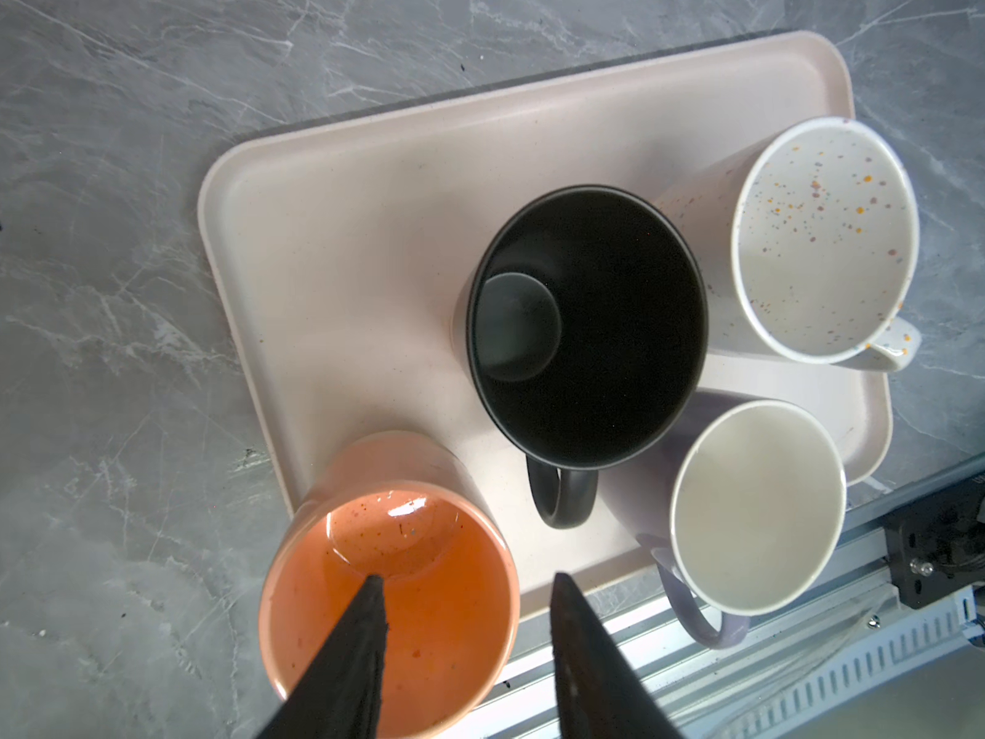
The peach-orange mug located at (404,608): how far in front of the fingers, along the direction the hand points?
About 71 mm.
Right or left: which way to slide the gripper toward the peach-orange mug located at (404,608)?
Left.
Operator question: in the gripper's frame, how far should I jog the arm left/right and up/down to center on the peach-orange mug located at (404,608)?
Left 30 mm and down 106 mm.
